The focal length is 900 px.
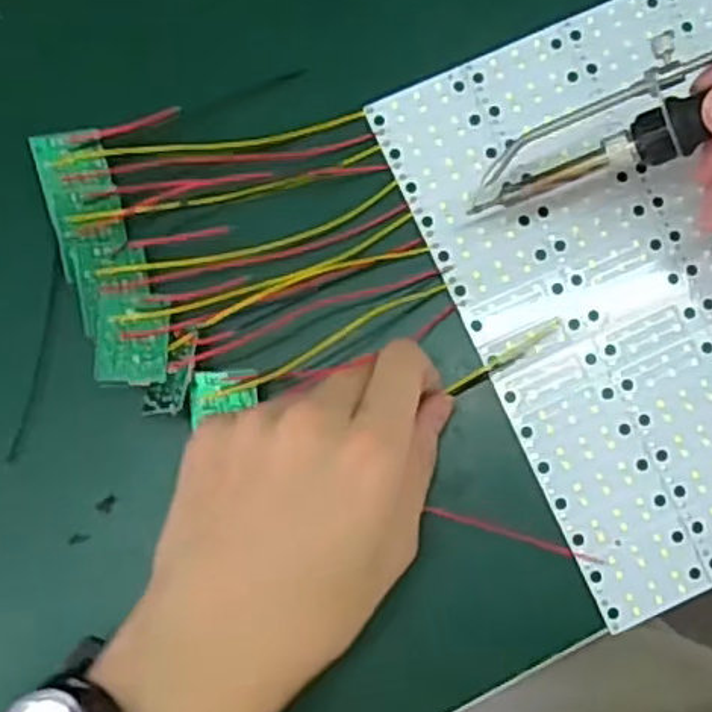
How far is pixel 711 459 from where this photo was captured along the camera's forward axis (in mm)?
352

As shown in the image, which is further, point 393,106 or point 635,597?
point 393,106

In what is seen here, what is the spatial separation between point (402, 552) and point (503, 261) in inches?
5.04

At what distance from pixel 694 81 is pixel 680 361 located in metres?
0.110

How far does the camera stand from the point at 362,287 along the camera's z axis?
37.3 cm

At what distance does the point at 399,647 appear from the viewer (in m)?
0.355

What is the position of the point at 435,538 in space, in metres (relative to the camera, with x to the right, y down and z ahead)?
(0.033, 0.074, 0.361)

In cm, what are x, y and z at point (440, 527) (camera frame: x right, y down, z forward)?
(3.4, 7.0, 36.1)

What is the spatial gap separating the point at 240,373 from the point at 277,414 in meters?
0.053

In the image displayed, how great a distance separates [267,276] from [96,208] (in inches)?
2.79

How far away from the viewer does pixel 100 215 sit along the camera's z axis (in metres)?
0.373

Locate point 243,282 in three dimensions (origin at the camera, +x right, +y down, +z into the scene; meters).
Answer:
(-0.045, -0.029, 0.375)

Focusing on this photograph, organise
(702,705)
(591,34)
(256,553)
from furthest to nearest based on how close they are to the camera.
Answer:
(702,705) → (591,34) → (256,553)

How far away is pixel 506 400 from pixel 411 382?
0.199ft

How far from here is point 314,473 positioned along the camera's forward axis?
0.294 m

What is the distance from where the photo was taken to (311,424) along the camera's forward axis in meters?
0.303

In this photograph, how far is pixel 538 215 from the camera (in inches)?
14.66

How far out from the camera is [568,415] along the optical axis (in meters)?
0.358

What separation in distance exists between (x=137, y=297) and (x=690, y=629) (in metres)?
1.064

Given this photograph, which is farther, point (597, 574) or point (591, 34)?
point (591, 34)

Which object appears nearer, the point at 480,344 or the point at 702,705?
the point at 480,344

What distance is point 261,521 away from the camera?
0.959 feet

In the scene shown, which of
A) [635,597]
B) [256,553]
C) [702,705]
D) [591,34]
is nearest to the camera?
[256,553]
